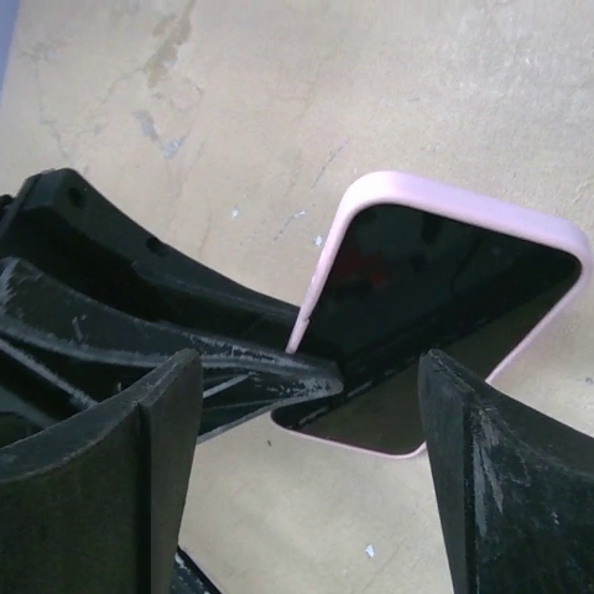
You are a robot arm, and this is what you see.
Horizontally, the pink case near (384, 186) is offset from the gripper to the right.
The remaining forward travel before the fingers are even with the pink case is 3.0 centimeters.
